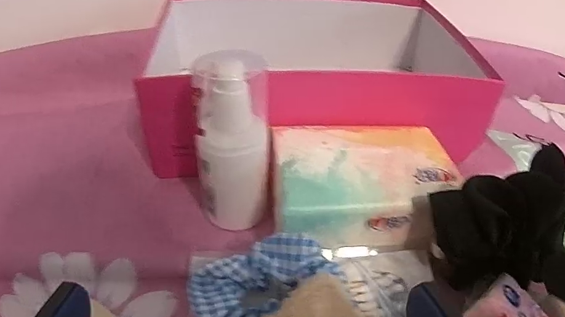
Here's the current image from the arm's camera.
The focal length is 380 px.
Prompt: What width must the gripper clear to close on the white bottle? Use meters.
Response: 0.044m

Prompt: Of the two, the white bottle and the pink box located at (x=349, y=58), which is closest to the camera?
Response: The white bottle

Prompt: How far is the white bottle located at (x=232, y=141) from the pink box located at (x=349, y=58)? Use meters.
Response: 0.260m

